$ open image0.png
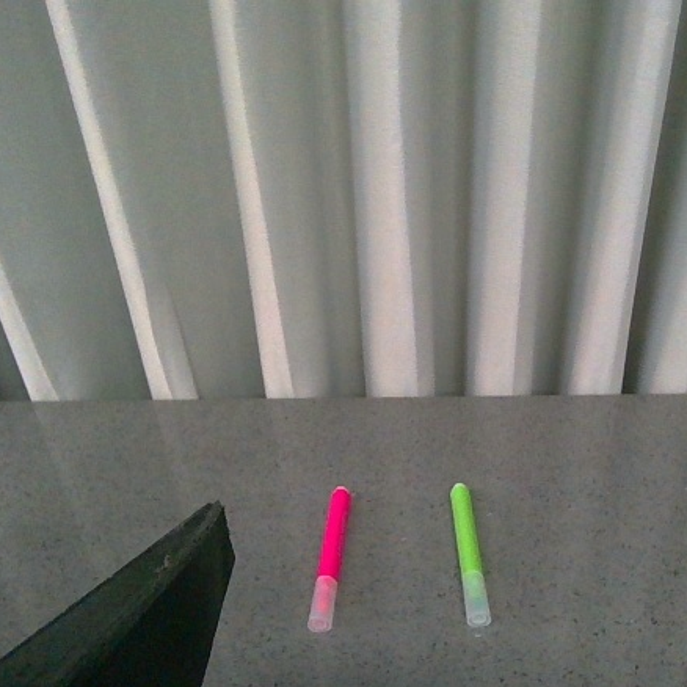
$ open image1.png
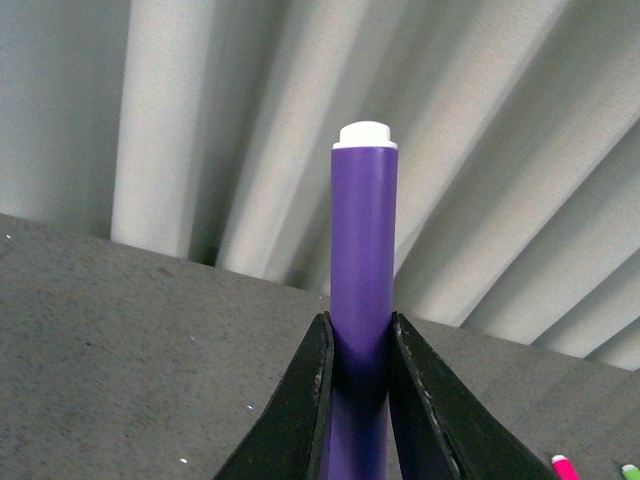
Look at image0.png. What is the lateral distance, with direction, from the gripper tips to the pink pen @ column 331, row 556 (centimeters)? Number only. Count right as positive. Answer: -7.6
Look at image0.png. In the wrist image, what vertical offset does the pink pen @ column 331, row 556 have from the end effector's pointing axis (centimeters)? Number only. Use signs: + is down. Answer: +26.4
